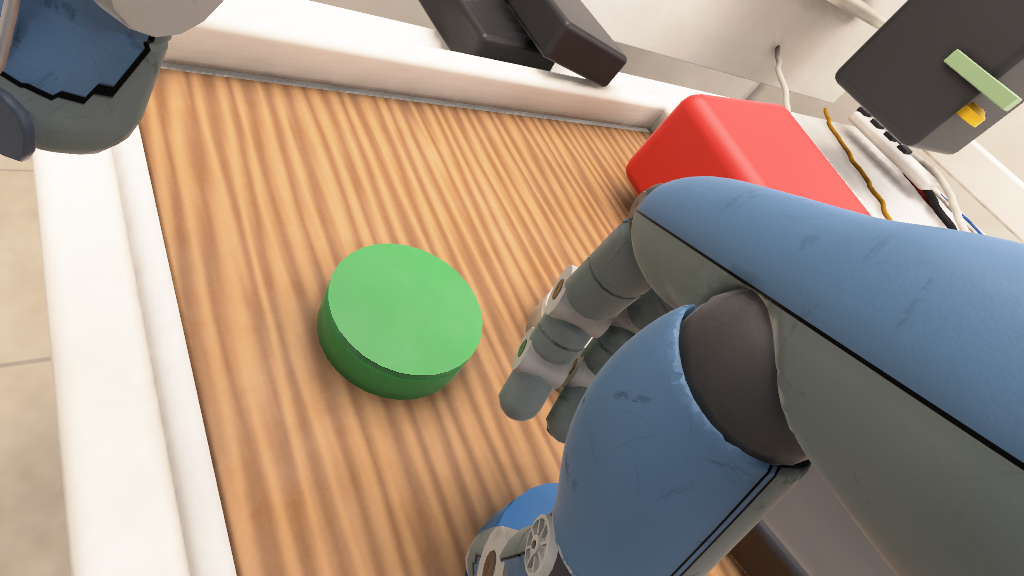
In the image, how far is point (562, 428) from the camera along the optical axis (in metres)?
0.283

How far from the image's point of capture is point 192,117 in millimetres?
426

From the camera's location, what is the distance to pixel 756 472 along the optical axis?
108mm

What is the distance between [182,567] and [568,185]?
20.15 inches

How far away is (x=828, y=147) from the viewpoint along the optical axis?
1.334 meters

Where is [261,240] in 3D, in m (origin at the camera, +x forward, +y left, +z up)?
(0.387, 0.180, 0.034)

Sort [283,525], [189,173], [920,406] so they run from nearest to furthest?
[920,406] < [283,525] < [189,173]

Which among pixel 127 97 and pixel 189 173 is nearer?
pixel 127 97

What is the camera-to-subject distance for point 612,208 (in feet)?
2.130

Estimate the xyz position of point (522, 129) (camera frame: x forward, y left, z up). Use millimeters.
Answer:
(663, -13, 195)

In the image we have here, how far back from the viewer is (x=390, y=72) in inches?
21.63

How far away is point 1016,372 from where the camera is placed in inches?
2.57

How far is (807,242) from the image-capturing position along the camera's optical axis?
0.350 feet

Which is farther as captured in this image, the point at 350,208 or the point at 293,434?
the point at 350,208

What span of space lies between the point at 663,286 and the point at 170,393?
28.0 centimetres

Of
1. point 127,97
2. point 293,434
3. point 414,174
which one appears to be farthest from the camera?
point 414,174

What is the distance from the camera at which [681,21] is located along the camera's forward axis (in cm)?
107.7

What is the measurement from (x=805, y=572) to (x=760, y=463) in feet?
1.160

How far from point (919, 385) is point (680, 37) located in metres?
1.206

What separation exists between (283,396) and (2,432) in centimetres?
83.3

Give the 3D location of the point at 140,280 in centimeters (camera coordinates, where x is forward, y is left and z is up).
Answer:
(33.0, 22.8, 0.5)

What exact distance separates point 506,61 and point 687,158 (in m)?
0.271

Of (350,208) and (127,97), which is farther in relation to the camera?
(350,208)
